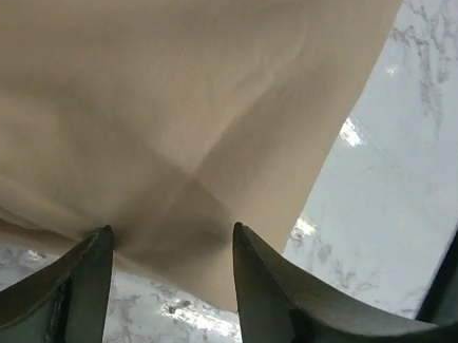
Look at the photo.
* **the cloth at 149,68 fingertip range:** 5.9 cm
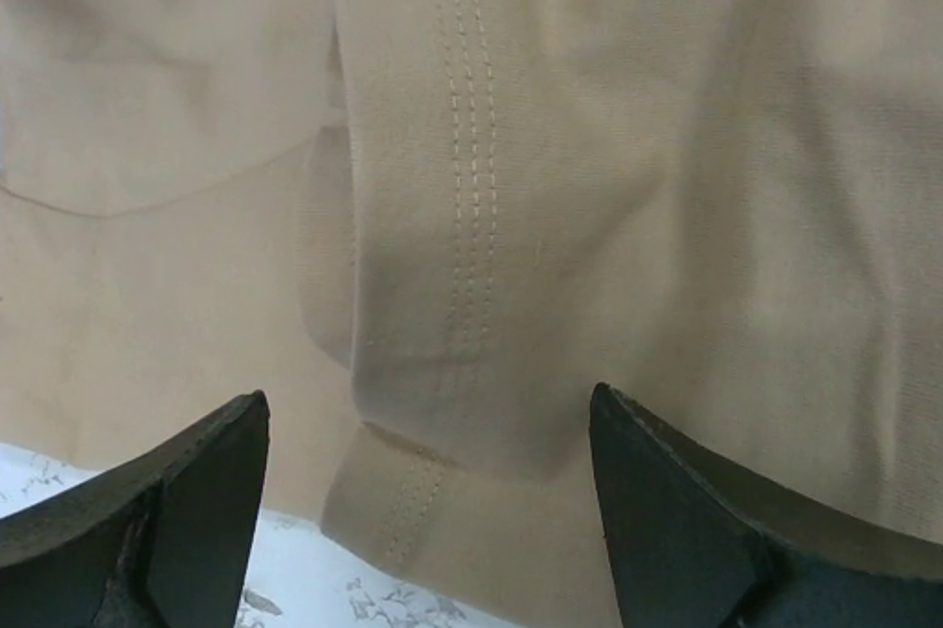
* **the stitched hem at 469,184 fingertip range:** 4.7 cm
